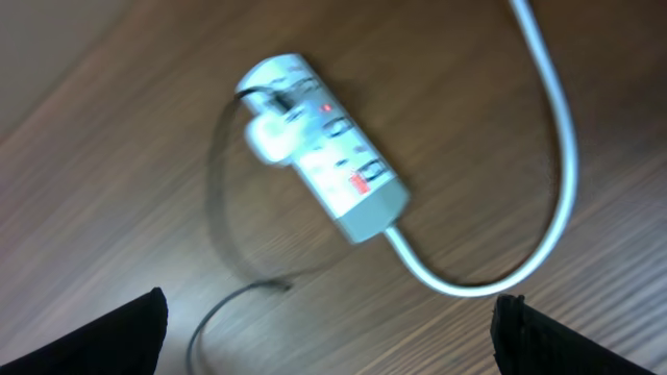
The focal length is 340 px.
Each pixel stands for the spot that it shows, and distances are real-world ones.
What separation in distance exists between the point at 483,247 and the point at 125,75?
0.459 meters

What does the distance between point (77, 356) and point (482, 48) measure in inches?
14.30

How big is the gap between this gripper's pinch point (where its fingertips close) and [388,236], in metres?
0.239

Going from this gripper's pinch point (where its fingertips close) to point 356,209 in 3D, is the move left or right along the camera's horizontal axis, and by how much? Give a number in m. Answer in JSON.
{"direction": "right", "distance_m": 0.025}

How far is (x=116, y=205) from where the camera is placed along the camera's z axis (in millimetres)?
408

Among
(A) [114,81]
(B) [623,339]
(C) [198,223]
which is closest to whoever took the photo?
(B) [623,339]

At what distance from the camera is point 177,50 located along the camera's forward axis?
409mm

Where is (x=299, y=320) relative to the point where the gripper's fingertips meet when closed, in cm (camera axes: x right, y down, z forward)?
(-3.0, 10.0, 24.5)

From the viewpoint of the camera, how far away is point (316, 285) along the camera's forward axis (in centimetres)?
33.9

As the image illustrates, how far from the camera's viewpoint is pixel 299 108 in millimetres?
297

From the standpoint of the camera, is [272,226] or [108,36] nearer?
[272,226]

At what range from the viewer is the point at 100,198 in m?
0.415

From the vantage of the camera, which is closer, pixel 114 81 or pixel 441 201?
pixel 441 201

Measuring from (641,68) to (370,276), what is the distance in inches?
11.78

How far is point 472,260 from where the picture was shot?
30.6 centimetres

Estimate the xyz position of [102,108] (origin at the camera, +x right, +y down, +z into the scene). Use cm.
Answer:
(-29.0, -9.9, 42.8)

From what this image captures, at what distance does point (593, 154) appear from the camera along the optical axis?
0.291 m

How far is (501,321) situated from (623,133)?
0.973ft

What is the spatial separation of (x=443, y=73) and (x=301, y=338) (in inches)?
11.69

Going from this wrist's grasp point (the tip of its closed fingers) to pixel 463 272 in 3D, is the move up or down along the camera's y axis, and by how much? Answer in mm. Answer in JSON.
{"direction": "down", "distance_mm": 43}

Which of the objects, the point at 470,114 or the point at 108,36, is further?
the point at 108,36

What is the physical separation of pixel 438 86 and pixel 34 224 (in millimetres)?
523

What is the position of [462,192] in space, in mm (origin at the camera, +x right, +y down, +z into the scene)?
(123, 5, 314)

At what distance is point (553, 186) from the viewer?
296mm

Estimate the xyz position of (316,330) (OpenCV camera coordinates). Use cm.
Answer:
(-1.4, 14.3, 33.4)

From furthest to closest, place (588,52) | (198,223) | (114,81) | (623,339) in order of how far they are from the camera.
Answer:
(114,81) → (198,223) → (588,52) → (623,339)

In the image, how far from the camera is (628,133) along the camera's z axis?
0.939 ft
